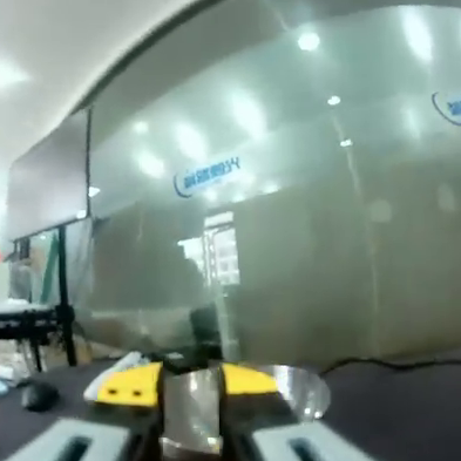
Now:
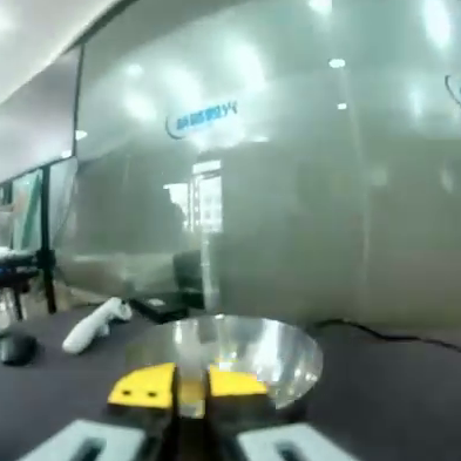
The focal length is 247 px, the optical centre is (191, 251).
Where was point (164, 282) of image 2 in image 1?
[183, 335]
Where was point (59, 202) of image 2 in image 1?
[76, 260]
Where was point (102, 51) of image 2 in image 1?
[110, 108]
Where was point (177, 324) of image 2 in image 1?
[193, 373]
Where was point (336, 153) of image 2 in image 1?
[338, 194]
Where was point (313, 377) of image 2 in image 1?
[320, 414]
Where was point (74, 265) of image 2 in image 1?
[93, 321]
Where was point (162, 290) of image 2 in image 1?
[181, 344]
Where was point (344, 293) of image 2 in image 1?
[359, 331]
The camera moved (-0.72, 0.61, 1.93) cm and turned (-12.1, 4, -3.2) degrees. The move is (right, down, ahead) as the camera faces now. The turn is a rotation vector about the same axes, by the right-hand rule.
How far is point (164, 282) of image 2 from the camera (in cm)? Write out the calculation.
Same point in image 1: (183, 335)
Lens distortion: small
Without the rotation = (183, 335) rotated by (12.1, -4, 3.2) degrees = (163, 279)
Shift in y = 279 - 282 = -3 px, too small to triangulate
Depth by eye ≈ 77.4 cm
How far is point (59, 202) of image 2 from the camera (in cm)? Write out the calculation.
Same point in image 1: (76, 260)
Lens distortion: too large to triangulate
Depth by eye ≈ 110.6 cm
